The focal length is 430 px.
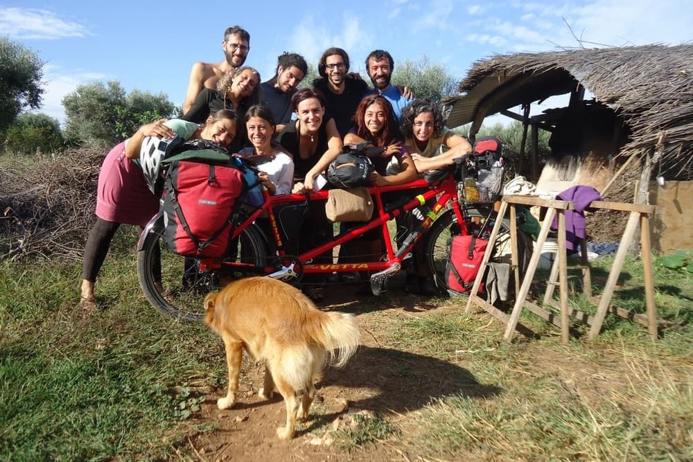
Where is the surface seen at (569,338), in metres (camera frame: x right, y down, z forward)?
(1.76, 0.85, 3.43)

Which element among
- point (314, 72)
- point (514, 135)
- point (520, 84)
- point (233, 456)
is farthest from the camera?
point (314, 72)

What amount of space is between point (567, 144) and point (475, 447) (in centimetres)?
1035

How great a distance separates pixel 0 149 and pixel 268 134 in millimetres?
11666

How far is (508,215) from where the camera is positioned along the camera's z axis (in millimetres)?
4273

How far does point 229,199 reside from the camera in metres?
3.29

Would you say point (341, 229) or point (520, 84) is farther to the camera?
point (520, 84)

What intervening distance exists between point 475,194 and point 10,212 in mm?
5265

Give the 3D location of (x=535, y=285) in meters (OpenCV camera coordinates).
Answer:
(2.06, 0.59, 4.74)

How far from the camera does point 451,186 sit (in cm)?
433

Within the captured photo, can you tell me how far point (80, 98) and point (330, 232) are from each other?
26557 mm

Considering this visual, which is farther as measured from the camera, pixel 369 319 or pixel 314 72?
pixel 314 72

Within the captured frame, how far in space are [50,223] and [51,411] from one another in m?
3.61

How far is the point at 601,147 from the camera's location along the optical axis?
9.61 m

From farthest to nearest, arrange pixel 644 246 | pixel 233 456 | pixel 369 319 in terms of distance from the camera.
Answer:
pixel 369 319, pixel 644 246, pixel 233 456

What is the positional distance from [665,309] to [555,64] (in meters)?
5.43

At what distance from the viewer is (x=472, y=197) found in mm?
4168

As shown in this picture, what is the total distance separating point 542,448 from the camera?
2.12 meters

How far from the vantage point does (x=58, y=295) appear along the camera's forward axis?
12.1ft

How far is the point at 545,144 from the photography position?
1579 cm

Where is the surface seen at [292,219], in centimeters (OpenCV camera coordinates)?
(-51, -10, 405)

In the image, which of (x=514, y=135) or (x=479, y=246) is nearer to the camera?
(x=479, y=246)

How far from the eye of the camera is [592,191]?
4324 mm
